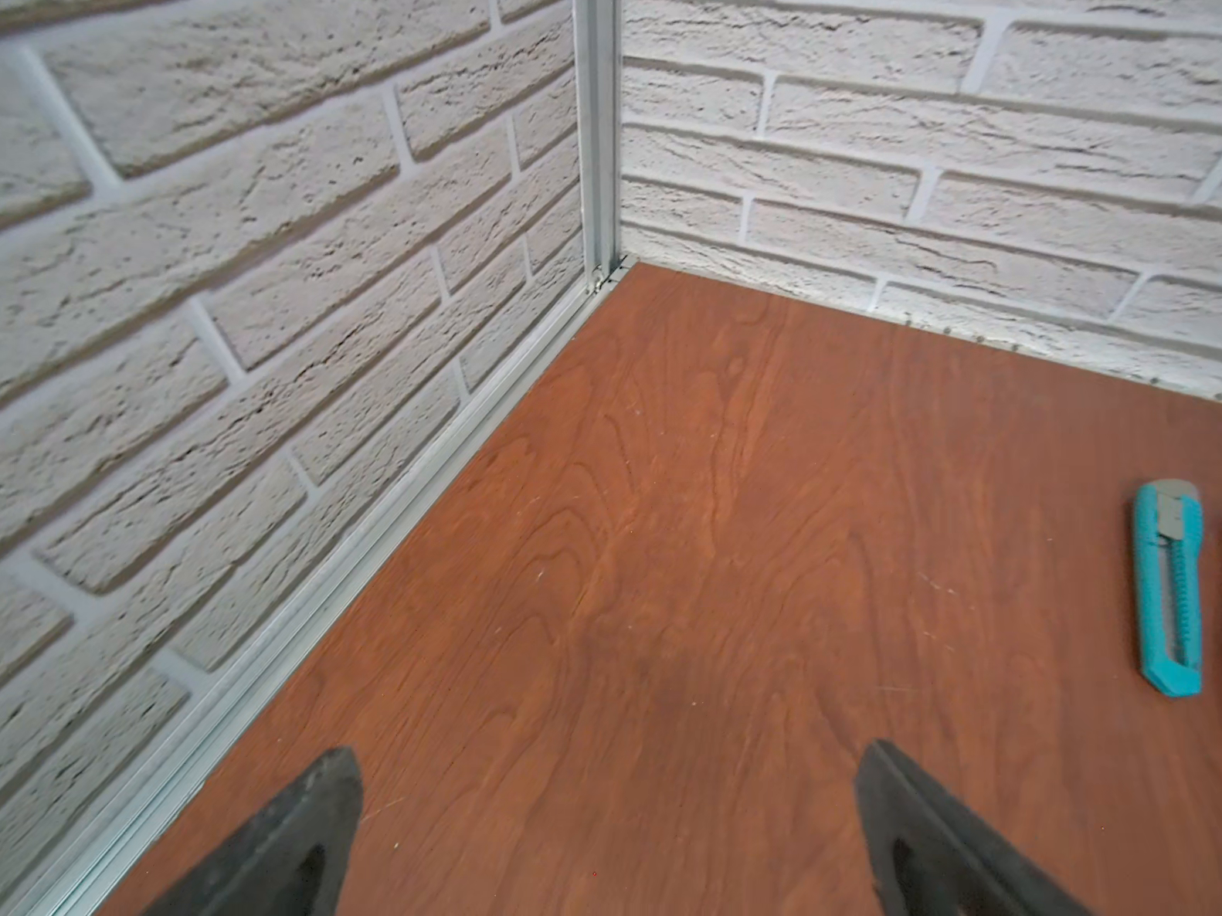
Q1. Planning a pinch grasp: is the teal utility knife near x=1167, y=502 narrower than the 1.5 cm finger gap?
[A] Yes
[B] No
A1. B

